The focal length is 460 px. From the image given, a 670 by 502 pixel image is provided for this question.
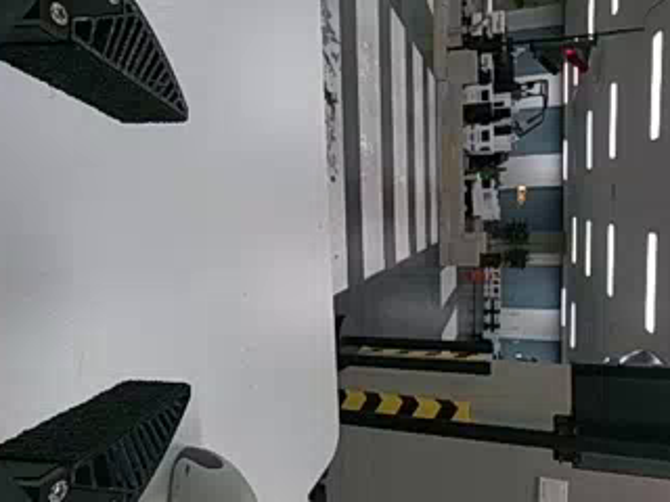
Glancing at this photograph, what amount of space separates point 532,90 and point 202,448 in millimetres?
12279

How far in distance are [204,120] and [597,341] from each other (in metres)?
10.005

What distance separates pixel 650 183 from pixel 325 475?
5.562 m

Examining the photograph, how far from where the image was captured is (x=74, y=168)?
0.262 m

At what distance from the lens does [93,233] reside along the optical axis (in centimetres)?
27.4

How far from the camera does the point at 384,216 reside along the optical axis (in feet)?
12.077

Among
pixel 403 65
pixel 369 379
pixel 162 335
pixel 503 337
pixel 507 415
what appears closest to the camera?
pixel 162 335

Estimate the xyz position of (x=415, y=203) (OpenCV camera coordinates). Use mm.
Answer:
(879, -512, 4896)

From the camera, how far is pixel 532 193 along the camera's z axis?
40.314ft

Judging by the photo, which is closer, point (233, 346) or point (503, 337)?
point (233, 346)

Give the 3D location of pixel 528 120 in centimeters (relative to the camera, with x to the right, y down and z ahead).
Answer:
(525.2, -355.1, 1201.5)

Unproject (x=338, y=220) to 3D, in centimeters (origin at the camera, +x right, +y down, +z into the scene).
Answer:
(2.3, -18.3, 273.2)

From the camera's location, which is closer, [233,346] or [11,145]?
[11,145]

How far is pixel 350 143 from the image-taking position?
116.06 inches

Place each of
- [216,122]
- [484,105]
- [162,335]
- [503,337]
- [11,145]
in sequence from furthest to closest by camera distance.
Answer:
1. [503,337]
2. [484,105]
3. [216,122]
4. [162,335]
5. [11,145]

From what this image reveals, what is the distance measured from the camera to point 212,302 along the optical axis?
380 millimetres

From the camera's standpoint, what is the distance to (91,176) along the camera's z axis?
0.273 meters

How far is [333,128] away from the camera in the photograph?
2657mm

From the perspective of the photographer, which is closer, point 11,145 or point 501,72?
point 11,145

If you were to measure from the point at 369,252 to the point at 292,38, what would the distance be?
283.8 centimetres

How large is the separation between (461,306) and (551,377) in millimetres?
7221

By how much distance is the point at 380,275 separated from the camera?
3604mm

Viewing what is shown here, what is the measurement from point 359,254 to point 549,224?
1070.7 cm
